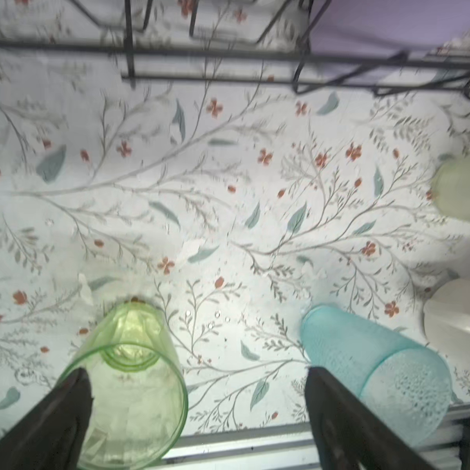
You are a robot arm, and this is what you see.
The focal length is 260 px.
Comparing the dish rack at (x=463, y=71) with the light-blue cup, the object farther away from the gripper's fingertips is the dish rack.
In image terms, to be aligned with the gripper, the frosted tumbler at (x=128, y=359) must travel to the right.
In this shot, the vertical image direction of the dish rack at (x=463, y=71) with respect to the frosted tumbler is up.
